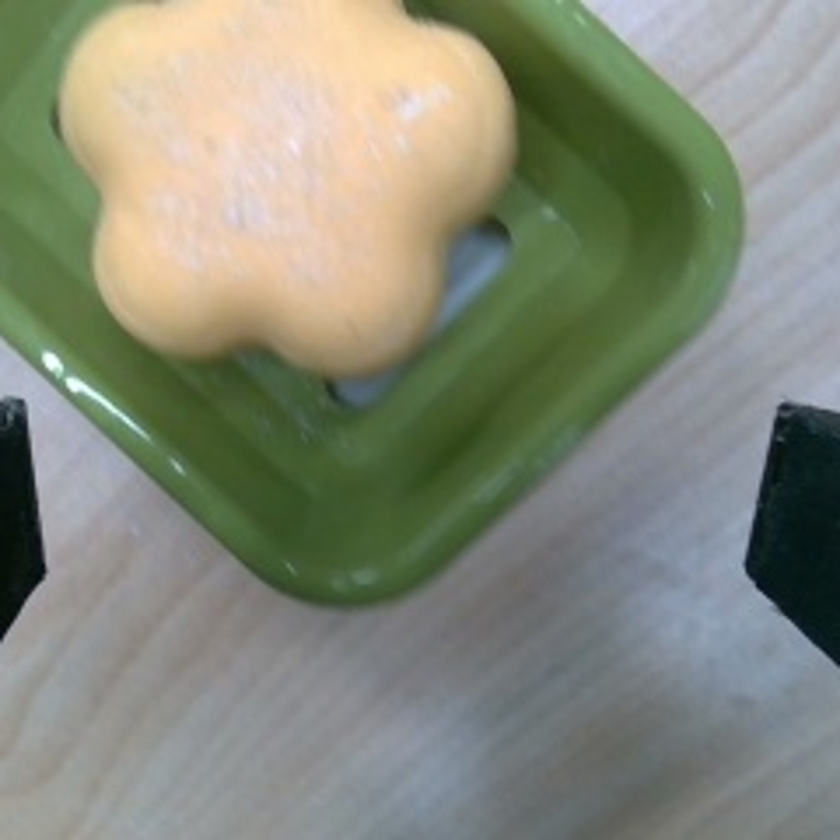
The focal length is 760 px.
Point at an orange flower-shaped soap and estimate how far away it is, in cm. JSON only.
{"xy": [292, 127], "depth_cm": 10.1}
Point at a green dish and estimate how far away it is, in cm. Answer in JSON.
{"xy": [337, 491], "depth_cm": 13.7}
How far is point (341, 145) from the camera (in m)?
0.101
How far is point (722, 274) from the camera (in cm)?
10.4
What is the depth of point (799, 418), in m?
0.085
